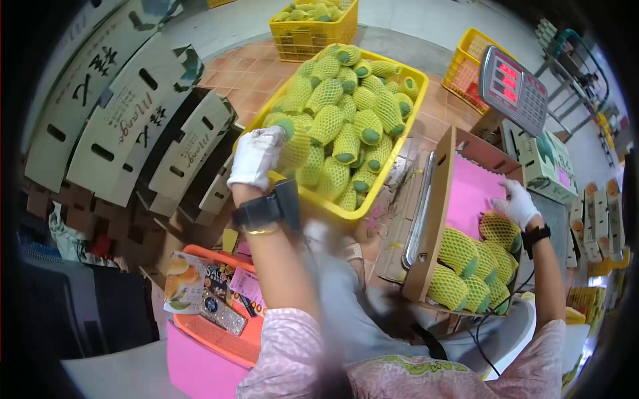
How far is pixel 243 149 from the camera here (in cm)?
24.1

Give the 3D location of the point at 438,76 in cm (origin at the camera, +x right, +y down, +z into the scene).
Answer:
(67.3, -75.5, 92.1)

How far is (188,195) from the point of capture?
603 millimetres

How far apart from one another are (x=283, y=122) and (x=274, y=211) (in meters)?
0.134

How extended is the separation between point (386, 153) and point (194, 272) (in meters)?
0.654

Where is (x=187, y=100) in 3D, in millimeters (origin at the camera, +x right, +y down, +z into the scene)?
(-374, -271, 402)

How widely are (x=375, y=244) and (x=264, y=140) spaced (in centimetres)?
57.5

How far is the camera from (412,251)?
1.435ft

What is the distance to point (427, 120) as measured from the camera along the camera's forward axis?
32.76 inches

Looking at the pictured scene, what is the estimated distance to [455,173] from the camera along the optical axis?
0.487 m

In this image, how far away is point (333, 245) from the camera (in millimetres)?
670

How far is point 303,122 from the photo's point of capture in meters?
0.507

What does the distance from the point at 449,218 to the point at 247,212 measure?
0.472 metres

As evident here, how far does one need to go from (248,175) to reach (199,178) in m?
0.508

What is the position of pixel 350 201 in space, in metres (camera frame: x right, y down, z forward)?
(0.063, 0.002, 0.541)

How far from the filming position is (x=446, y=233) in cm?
36.8

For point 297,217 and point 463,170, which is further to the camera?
point 463,170

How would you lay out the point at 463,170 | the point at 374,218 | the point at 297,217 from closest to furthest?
the point at 297,217
the point at 463,170
the point at 374,218

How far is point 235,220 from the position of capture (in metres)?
0.240

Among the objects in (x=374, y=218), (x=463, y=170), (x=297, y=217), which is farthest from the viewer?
(x=374, y=218)

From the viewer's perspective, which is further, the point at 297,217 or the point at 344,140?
the point at 344,140

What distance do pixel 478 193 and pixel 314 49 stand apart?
3.306 ft
